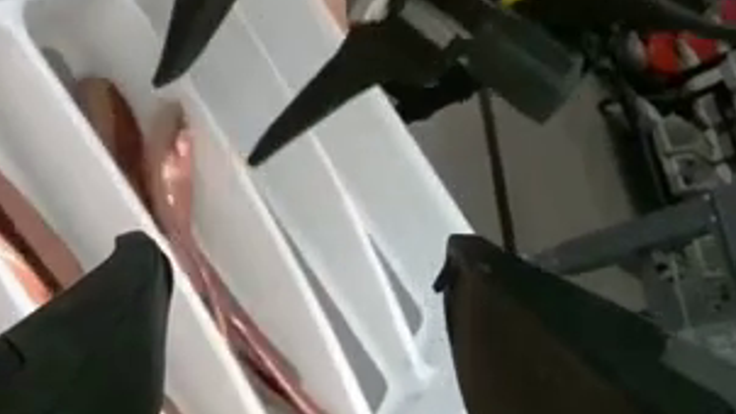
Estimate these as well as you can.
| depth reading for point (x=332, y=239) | 15.6 inches |
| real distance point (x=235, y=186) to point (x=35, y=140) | 3.5 inches |
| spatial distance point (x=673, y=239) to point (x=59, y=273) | 71.2 inches |
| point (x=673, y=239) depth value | 74.9 inches |
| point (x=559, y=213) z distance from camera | 107.2 inches |
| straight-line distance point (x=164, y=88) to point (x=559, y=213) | 98.7 inches |
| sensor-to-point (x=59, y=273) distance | 10.7 inches |
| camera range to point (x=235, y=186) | 13.0 inches |
